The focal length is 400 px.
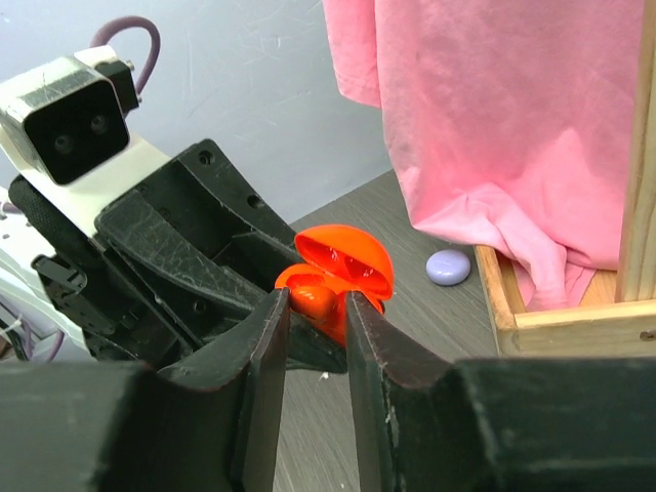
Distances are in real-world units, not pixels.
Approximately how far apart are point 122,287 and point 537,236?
36.8 centimetres

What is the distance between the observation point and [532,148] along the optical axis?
413mm

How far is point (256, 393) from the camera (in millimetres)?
82

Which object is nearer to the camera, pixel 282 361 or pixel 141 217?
pixel 282 361

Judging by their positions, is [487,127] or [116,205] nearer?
[116,205]

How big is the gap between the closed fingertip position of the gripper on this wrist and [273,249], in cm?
4.7

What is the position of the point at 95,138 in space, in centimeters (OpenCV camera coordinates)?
(-10.2, -5.0, 18.0)

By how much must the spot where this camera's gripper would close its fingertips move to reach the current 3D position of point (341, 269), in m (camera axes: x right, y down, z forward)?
(0.010, -0.011, 0.009)

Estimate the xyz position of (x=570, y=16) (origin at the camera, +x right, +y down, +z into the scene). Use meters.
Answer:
(0.196, -0.185, 0.315)

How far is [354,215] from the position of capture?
637 mm

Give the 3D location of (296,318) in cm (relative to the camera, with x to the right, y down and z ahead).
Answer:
(-1.0, 2.7, 16.0)

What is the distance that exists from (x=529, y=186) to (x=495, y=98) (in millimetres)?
106

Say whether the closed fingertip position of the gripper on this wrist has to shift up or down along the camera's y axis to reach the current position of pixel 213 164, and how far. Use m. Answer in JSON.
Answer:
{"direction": "up", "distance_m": 0.060}

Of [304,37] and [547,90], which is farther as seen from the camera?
[304,37]

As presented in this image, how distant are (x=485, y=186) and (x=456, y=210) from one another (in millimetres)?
52

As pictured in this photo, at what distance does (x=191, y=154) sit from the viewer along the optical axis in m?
0.19

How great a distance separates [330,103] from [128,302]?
1.611 ft

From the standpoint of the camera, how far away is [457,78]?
14.70 inches

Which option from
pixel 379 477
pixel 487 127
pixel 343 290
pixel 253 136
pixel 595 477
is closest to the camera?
pixel 595 477

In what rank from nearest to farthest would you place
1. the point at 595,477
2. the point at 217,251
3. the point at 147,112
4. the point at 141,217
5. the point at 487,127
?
the point at 595,477
the point at 141,217
the point at 217,251
the point at 487,127
the point at 147,112

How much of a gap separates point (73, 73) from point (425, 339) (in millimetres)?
358

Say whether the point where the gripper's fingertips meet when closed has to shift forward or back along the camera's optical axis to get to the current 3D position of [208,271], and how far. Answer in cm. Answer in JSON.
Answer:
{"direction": "forward", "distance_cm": 2.3}

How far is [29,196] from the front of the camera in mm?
232

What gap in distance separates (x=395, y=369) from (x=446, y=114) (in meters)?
0.38

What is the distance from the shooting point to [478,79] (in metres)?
0.37

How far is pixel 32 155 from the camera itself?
0.547 feet

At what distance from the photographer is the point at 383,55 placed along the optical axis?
36.0 centimetres
